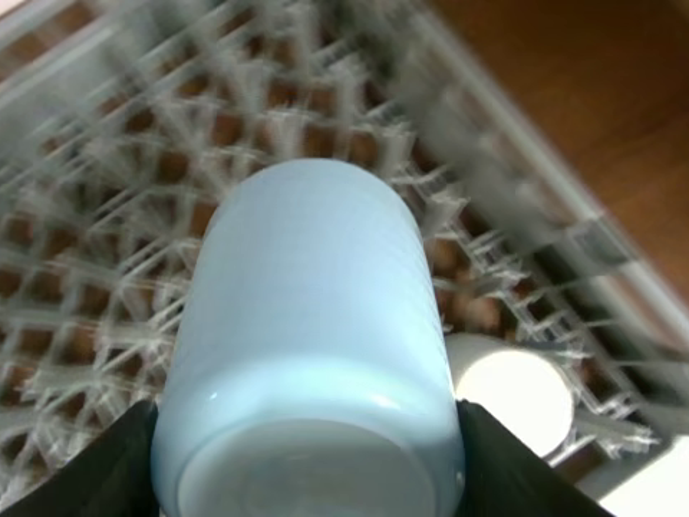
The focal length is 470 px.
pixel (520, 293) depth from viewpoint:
35.0 cm
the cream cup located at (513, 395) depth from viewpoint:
26.5 cm
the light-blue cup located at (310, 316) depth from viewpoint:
8.0 cm
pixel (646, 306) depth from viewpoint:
27.4 cm
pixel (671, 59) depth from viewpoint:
40.1 cm
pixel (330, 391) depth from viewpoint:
7.3 cm
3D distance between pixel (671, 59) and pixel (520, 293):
23.9 cm
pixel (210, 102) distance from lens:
37.8 cm
